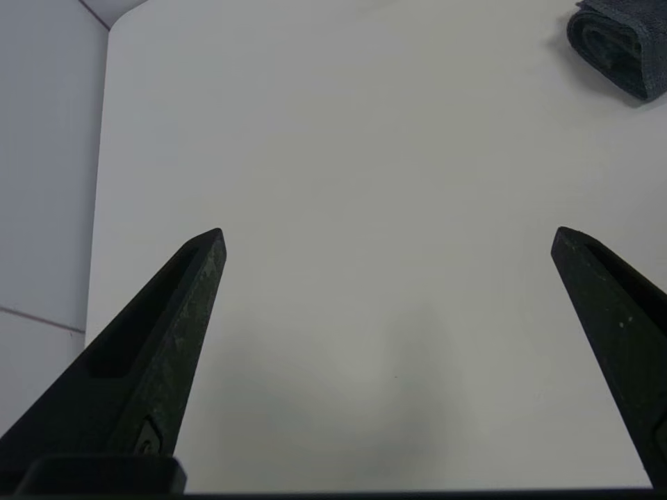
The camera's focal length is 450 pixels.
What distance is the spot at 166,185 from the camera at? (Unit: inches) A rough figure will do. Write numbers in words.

sixteen inches

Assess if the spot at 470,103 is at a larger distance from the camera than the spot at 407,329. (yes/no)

yes

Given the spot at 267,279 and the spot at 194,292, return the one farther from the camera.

the spot at 267,279

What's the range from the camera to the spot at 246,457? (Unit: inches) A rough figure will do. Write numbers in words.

eleven inches

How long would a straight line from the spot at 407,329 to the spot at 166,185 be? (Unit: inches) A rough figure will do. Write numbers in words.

ten inches

